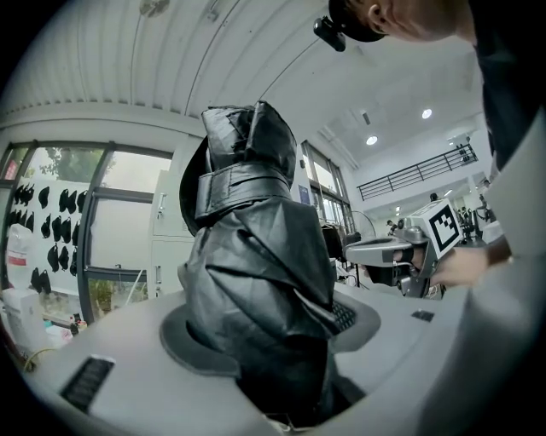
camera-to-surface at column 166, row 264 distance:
0.6 m.
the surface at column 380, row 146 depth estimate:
4.4 m.
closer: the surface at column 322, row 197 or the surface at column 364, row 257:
The surface at column 364, row 257.
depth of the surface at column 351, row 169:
5.8 m.
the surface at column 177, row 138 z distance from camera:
1.2 m.
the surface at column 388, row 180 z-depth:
4.5 m.
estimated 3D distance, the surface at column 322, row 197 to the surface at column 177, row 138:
3.4 m.
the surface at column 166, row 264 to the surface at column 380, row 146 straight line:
7.6 m.
